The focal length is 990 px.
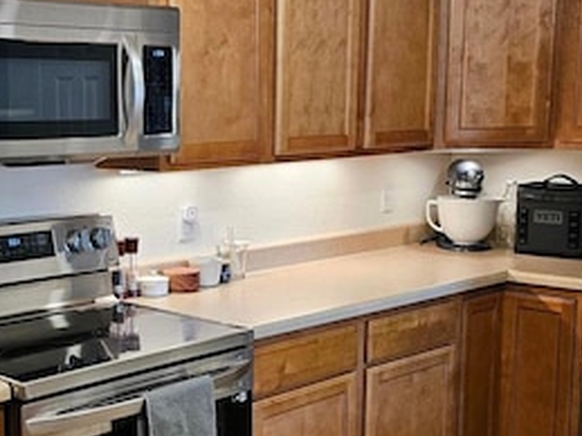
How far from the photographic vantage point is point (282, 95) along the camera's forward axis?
3259 millimetres

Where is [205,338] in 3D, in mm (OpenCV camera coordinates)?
(-217, 306, 2518)

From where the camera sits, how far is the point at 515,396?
3.73 m

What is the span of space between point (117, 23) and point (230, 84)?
53 cm

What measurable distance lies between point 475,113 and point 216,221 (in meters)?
1.13

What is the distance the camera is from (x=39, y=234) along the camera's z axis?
2784 millimetres

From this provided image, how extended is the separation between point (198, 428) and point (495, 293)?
1.57 m

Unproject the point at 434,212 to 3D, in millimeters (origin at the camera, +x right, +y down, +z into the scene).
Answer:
(597, -19, 4350)

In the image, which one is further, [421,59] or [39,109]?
[421,59]

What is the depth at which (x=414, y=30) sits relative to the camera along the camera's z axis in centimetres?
380

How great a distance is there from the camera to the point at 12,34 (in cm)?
239

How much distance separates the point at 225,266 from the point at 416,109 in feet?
3.33

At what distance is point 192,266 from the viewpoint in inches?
129

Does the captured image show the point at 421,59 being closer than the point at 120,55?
No

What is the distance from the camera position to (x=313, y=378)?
2954 mm

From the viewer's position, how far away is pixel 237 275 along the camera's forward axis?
11.2 ft

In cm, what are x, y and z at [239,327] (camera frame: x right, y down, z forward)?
(-14, 29, 266)

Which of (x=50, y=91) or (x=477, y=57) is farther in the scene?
(x=477, y=57)

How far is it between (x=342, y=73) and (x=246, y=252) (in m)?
0.70

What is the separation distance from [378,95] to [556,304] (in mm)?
952

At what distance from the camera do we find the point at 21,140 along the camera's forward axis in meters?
2.43
